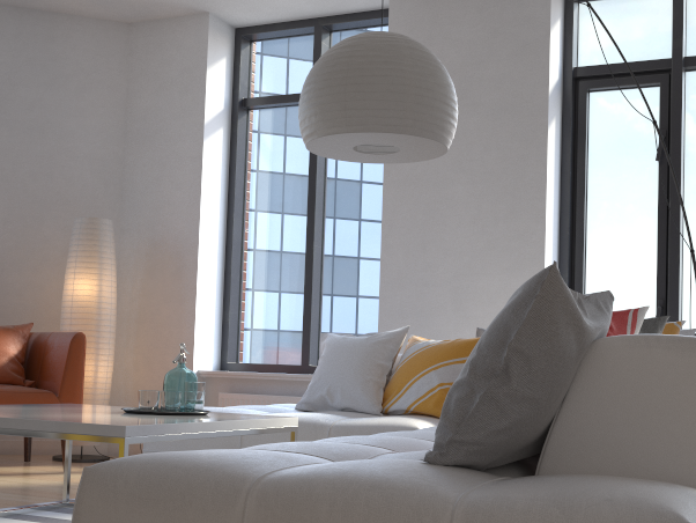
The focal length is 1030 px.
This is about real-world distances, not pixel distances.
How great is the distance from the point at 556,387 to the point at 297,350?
15.8ft

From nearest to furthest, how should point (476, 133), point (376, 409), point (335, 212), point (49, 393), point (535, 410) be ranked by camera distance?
point (535, 410) → point (376, 409) → point (49, 393) → point (476, 133) → point (335, 212)

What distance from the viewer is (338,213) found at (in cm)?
689

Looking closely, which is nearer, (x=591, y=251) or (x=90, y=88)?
(x=591, y=251)

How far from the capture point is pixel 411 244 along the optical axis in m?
6.15

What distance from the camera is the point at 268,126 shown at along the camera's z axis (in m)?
7.19

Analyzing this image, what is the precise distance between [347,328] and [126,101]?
7.27ft

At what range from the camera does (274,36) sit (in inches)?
284

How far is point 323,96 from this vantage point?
368 centimetres

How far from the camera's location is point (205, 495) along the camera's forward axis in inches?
77.9

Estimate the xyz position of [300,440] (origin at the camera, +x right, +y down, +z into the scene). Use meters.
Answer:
(-0.20, 0.75, 4.27)

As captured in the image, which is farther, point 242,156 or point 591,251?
point 242,156

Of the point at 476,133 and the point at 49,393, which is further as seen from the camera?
the point at 476,133

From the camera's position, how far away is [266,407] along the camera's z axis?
4949 millimetres

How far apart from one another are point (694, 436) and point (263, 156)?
17.5 feet

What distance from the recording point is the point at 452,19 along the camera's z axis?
6.21 m

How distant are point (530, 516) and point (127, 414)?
211 cm

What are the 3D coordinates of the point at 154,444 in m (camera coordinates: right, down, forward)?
(-0.87, 0.82, 4.56)

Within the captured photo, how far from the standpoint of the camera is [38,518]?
12.7ft

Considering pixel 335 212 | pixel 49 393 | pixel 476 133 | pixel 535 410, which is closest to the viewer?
pixel 535 410

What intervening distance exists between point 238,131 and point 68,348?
7.14 feet

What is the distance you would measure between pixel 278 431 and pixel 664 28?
3.79 meters

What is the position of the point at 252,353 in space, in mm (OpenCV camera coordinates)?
(-658, 634, 7035)
